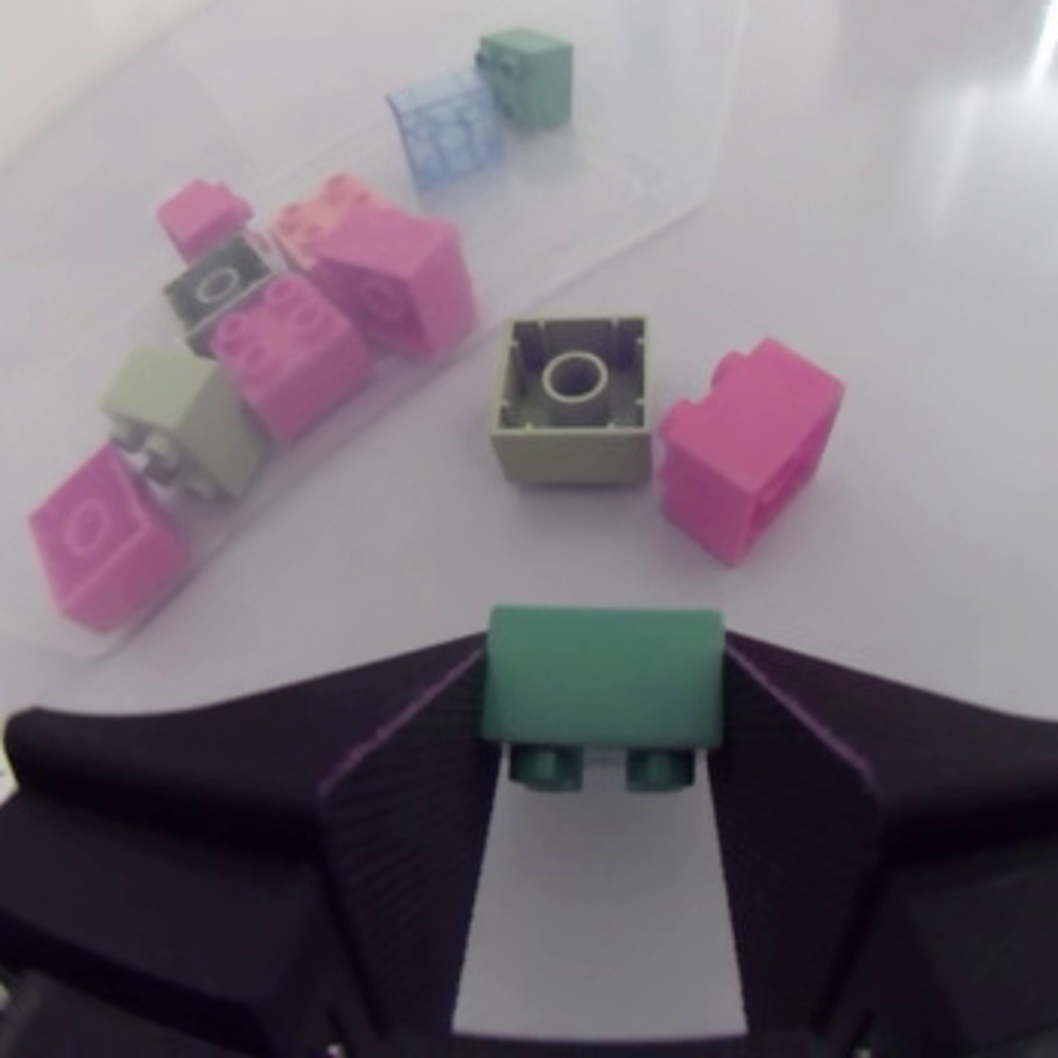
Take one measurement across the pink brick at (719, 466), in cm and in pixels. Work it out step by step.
Actual span ≈ 4.2 cm
Opposite edges: (672, 524), (807, 361)
Span in the image = √((807 − 672)² + (524 − 361)²) = 212 px
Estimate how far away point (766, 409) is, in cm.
12.0
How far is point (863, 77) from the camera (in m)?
0.25
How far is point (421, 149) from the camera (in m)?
0.21
